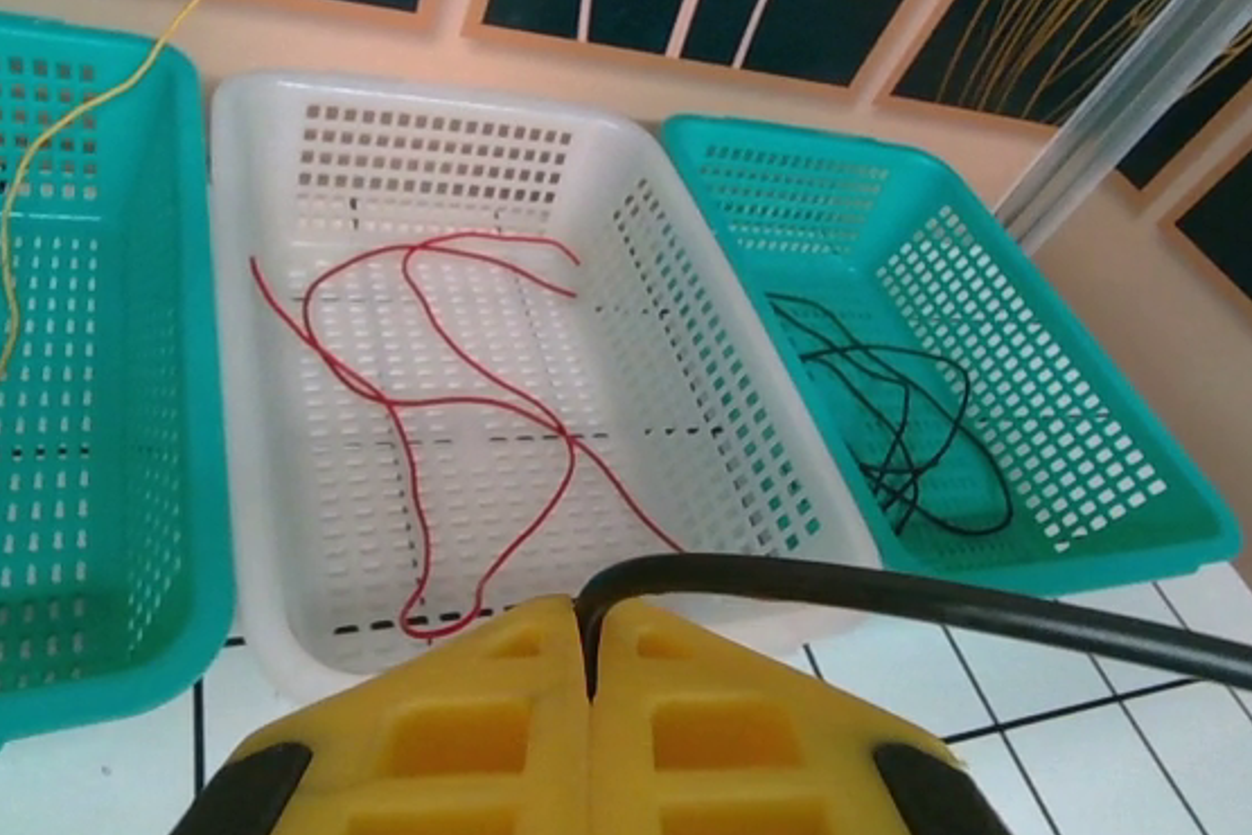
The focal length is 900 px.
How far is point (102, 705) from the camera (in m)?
0.252
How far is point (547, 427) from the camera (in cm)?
50.8
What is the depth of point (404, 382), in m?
0.498
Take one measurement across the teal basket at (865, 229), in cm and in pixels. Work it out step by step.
True span ≈ 35.3 cm
Edge pixels: (725, 120), (1098, 587)
Span in the image = sqrt((1098 - 725)^2 + (587 - 120)^2) = 598 px
